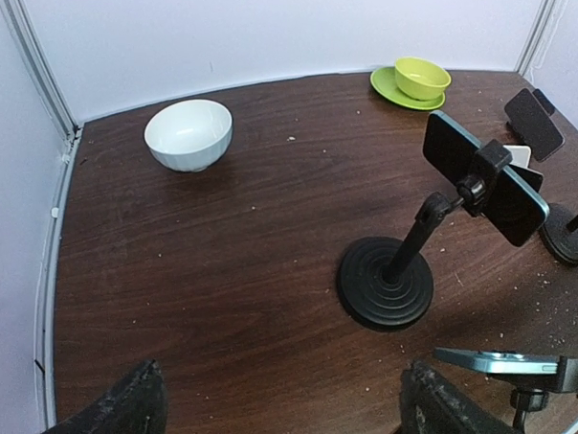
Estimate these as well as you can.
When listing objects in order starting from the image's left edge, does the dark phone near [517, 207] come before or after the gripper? after
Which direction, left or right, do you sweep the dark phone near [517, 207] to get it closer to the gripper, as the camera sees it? left
